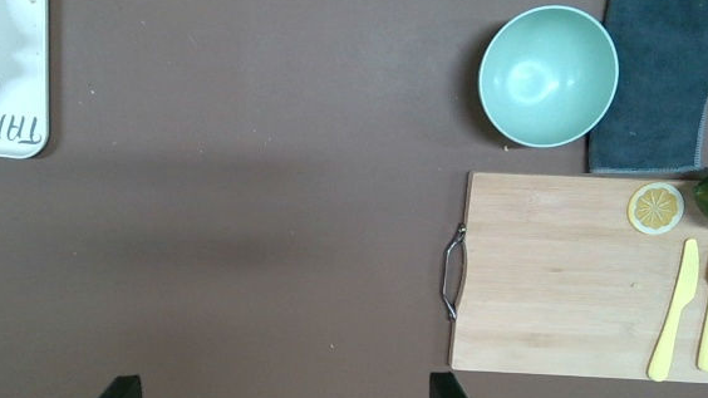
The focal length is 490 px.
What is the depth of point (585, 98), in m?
0.488
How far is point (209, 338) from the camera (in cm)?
58.5
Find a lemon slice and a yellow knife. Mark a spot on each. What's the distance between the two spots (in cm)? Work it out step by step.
Lemon slice: at (655, 209), depth ~ 52.9 cm
Yellow knife: at (673, 310), depth ~ 55.4 cm
Gap in the image plane ~ 12.3 cm
Depth gap = 55.4 - 52.9 = 2.5 cm
Straight-line distance = sqrt(gap in the image plane**2 + depth gap**2) = sqrt(12.3**2 + 2.5**2) = 12.6 cm
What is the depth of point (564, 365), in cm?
57.1
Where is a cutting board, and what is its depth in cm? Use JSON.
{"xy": [556, 278], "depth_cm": 55.1}
